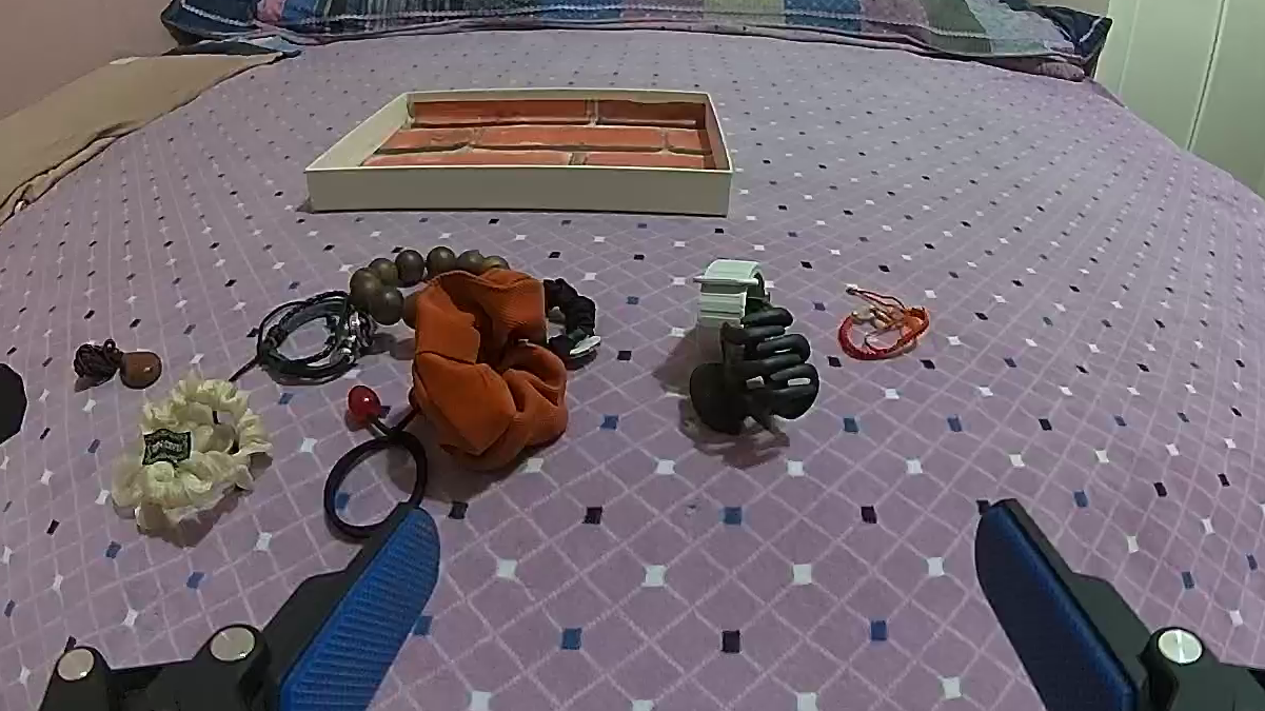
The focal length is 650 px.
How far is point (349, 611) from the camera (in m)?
0.077
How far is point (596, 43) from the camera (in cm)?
104.9
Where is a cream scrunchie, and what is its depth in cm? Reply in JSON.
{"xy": [213, 413], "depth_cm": 23.8}
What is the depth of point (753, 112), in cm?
71.6
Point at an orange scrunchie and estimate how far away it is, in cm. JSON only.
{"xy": [488, 380], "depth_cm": 23.0}
